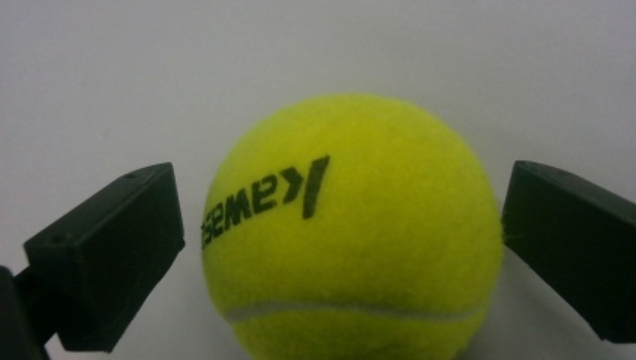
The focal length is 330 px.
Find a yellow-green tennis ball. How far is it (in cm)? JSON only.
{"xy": [351, 228], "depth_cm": 4.9}
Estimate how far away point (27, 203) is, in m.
0.145
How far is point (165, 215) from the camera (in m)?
0.078
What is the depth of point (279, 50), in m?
0.142
